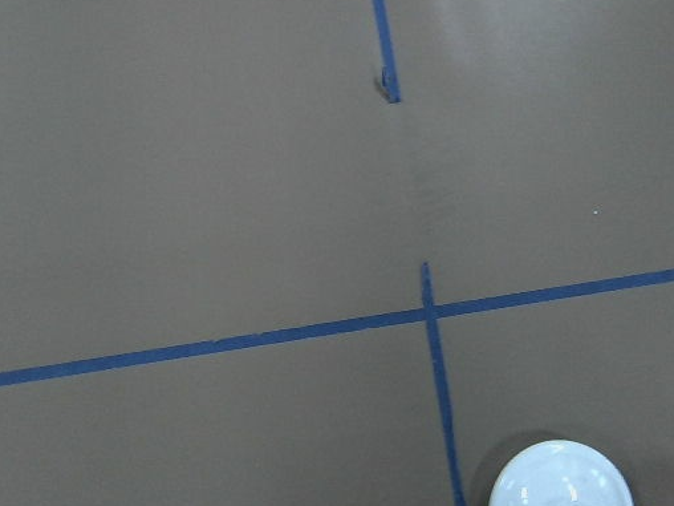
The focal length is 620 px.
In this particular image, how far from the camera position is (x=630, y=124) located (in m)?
0.516

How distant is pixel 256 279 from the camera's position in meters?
0.475

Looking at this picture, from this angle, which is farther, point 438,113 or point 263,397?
point 438,113

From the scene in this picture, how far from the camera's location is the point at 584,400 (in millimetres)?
474

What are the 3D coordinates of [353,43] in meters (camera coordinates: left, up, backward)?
(-0.014, 0.175, -0.514)

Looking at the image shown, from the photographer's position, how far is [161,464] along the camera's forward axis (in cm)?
44.9

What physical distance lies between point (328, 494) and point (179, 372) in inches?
5.56

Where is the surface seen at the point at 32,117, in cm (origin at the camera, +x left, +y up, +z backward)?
(24.1, 10.7, -48.9)

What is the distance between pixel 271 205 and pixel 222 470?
20.2 centimetres

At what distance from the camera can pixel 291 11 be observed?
0.517 meters

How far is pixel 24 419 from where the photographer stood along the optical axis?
44.9cm

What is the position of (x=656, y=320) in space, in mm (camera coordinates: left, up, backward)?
(-252, -54, -488)

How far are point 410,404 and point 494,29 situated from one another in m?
0.319

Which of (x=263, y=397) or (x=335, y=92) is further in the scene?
(x=335, y=92)

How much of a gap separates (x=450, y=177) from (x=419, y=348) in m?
0.140

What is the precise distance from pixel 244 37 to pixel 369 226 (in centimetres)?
18.9

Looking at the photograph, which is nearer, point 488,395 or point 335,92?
point 488,395

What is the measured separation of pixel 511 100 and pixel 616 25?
0.393 feet

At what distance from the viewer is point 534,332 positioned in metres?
0.481

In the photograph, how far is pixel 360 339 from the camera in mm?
472

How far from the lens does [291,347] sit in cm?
46.8
